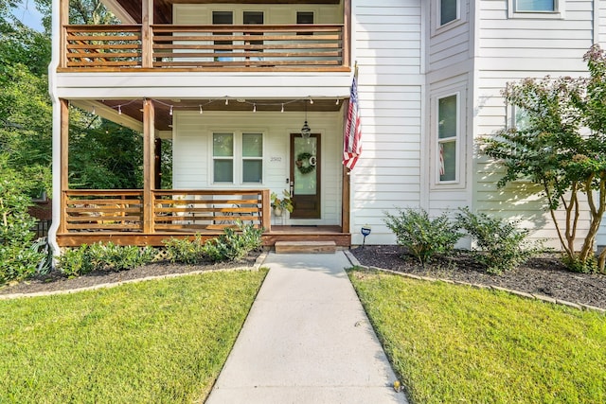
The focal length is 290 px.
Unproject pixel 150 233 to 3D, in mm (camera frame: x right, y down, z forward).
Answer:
(-3049, 623, 5797)

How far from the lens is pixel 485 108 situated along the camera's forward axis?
18.7 ft

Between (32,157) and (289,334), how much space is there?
36.6 ft

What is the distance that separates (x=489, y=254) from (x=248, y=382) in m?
4.15

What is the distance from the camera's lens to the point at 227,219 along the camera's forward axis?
5988mm

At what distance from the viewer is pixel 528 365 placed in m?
2.29

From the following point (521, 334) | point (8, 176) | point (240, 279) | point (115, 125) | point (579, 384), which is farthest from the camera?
point (115, 125)

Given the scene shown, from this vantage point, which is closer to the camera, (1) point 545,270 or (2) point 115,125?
(1) point 545,270

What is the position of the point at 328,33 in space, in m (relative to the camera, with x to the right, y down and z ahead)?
(0.63, -4.20, 7.25)

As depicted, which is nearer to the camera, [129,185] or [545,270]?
[545,270]

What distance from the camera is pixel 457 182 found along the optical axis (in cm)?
586

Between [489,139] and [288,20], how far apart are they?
587 centimetres

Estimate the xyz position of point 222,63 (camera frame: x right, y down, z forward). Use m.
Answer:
(-1.67, -2.88, 6.07)

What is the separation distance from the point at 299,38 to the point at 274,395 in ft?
19.7

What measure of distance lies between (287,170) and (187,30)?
3.80 metres

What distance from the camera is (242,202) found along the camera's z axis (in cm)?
593

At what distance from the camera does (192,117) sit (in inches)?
304

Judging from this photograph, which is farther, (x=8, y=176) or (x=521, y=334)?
(x=8, y=176)

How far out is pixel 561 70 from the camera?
567 centimetres

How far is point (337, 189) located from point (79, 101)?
6.31 metres

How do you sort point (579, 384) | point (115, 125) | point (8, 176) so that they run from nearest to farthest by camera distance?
point (579, 384) < point (8, 176) < point (115, 125)

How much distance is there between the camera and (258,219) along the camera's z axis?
20.2ft

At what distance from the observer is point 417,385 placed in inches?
81.3
